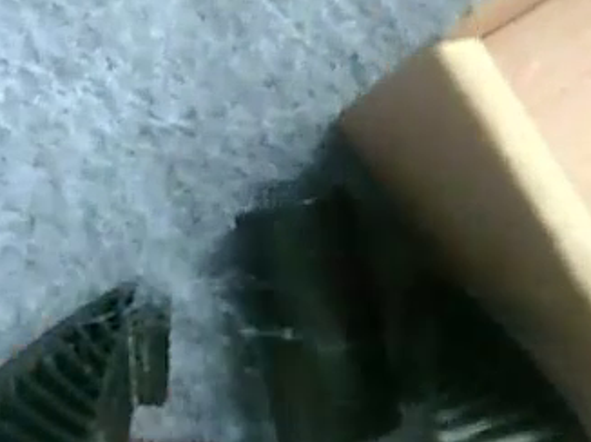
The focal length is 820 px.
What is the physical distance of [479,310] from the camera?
0.110 m

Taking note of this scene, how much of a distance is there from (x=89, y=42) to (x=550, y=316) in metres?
0.079

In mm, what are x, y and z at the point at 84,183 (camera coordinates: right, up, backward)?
(-33, 6, -125)

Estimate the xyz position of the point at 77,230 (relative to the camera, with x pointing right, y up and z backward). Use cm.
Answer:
(-3.4, -0.2, -12.4)

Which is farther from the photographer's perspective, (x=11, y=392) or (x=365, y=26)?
(x=365, y=26)

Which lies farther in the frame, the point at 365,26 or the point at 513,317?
the point at 365,26

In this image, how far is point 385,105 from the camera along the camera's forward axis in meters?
0.106

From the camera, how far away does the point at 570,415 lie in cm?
9.5

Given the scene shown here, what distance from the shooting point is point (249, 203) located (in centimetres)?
12.9

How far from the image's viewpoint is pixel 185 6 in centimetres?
12.9

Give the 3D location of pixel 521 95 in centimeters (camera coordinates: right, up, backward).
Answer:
(3.6, 2.0, -13.4)

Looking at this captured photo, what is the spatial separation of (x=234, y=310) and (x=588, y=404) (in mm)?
53

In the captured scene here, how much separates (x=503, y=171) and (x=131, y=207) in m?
0.063

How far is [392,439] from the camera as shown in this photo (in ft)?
0.428

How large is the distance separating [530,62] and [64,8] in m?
0.076

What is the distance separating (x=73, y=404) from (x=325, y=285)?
0.122 ft

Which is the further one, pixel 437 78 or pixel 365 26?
pixel 365 26

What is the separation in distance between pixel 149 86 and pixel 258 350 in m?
0.044

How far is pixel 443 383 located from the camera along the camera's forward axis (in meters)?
0.098

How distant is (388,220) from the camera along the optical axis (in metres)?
0.132

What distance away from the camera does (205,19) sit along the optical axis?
0.129 meters
